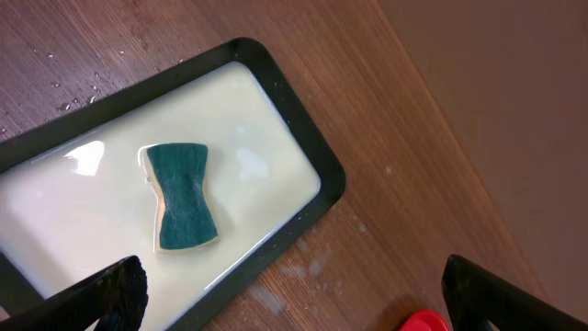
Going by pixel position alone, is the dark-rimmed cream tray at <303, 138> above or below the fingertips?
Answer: above
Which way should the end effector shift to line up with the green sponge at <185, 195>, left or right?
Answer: left
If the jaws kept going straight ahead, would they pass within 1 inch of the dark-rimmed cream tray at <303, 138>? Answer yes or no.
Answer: no
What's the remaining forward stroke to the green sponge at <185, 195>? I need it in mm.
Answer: 140 millimeters
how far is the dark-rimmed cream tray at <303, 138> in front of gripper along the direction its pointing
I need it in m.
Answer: 0.235 meters
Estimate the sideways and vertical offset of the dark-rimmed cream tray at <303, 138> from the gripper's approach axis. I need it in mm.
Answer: right: 10 millimeters, down: 43 millimeters
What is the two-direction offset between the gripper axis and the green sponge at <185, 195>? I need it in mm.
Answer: left: 90 millimeters, down: 58 millimeters
